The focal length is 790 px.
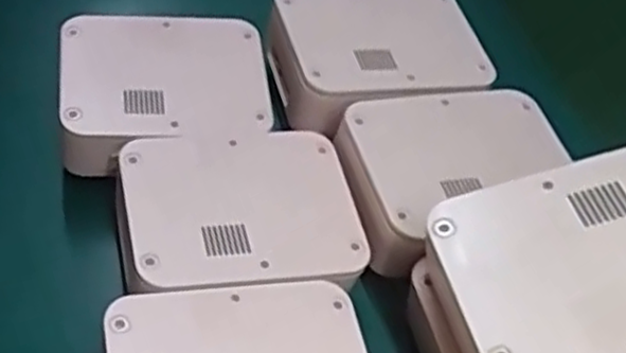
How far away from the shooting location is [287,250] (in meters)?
0.423

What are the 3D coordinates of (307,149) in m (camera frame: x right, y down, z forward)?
(-0.004, -0.015, 0.469)

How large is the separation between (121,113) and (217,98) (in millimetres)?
59

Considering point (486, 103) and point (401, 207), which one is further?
point (486, 103)

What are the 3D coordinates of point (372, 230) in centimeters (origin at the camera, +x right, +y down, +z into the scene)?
(3.1, 2.9, 43.7)

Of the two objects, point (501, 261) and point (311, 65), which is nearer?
point (501, 261)

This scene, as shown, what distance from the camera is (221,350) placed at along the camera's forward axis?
1.247ft

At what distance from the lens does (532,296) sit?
370 mm

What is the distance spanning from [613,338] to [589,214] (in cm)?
6.1

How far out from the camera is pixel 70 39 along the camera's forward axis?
482 millimetres

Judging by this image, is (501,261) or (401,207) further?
(401,207)

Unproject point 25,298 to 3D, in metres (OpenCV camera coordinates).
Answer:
(-0.221, 0.094, 0.586)

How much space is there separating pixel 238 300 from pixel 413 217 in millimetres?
105

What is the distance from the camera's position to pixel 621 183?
39.5 cm

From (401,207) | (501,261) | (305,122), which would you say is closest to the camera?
(501,261)

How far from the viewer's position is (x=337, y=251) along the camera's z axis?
1.406 ft

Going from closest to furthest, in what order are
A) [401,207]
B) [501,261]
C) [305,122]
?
[501,261] < [401,207] < [305,122]

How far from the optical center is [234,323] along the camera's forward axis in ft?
1.283

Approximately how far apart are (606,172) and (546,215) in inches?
1.44

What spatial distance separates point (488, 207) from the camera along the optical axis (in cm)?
39.8

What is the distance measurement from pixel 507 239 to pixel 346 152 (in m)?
0.116

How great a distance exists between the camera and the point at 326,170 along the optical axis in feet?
1.521

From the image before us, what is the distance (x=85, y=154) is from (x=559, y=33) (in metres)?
0.406
